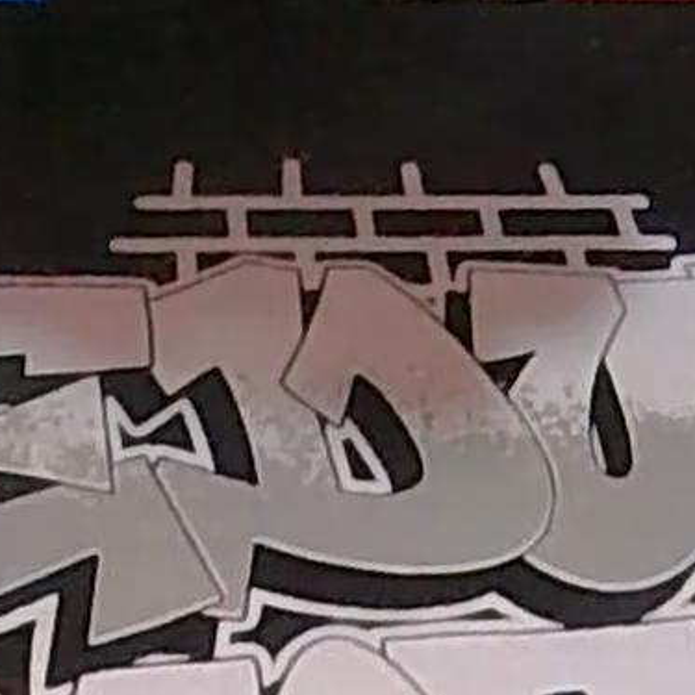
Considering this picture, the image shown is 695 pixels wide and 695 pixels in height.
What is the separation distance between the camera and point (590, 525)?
189mm

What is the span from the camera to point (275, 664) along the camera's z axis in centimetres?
17.1

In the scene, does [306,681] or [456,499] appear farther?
[456,499]

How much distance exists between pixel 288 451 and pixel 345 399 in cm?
1.2

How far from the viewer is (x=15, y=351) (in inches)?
7.93

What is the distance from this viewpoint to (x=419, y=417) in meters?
0.198

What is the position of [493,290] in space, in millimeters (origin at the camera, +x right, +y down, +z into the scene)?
(22, -9, 216)

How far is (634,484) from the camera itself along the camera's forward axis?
0.193 m

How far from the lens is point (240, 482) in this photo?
0.621 ft

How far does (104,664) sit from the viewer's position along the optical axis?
17.1 centimetres

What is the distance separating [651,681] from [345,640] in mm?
37

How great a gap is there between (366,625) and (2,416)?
0.057m

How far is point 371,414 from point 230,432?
2.0cm

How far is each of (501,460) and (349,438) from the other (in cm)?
2.1

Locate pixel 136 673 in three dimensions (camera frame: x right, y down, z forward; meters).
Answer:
(-0.025, 0.038, 0.170)

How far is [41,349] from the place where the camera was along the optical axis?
7.96 inches

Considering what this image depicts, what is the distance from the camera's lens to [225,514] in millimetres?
186

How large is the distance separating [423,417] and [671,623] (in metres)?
0.043

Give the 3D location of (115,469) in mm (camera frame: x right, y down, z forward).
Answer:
(-30, 16, 190)
